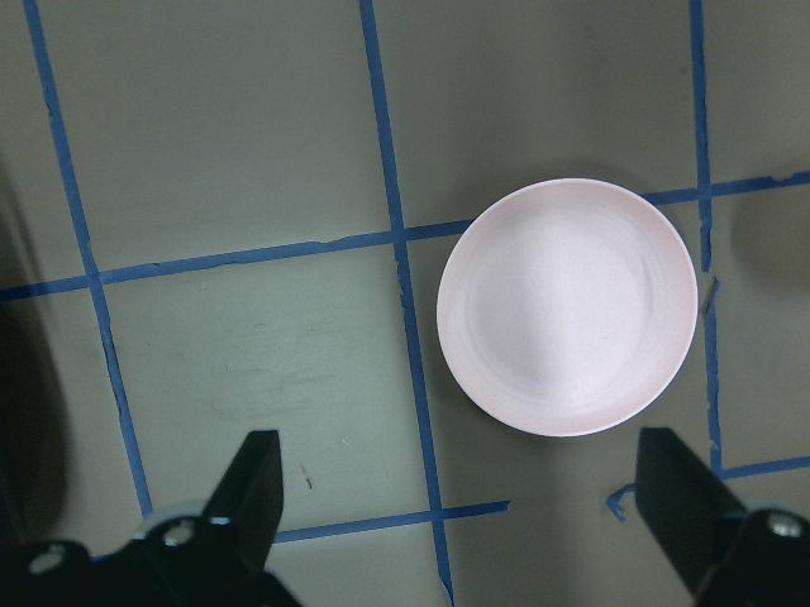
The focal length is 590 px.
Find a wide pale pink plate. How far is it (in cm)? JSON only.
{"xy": [566, 310], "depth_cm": 47.1}
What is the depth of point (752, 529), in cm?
10.0
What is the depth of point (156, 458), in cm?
49.0
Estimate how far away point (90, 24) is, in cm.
42.8
